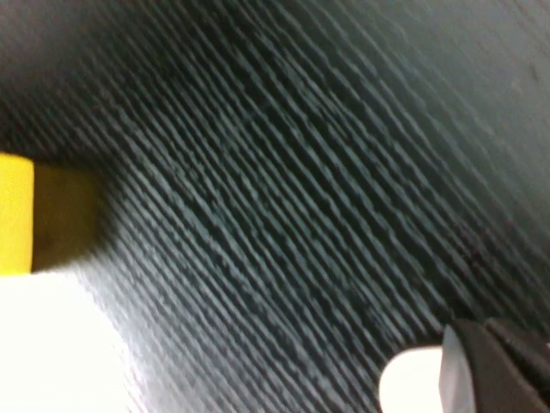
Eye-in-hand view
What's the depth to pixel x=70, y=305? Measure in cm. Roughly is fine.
About 16 cm.
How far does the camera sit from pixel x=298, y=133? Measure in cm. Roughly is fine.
Looks like 15 cm.
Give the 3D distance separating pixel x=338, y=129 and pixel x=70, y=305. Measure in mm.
Looks like 94 mm.
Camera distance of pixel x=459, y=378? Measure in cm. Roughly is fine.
Pixel x=459, y=378 sits about 10 cm away.
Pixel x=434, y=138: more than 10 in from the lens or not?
no
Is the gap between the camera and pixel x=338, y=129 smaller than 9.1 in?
yes
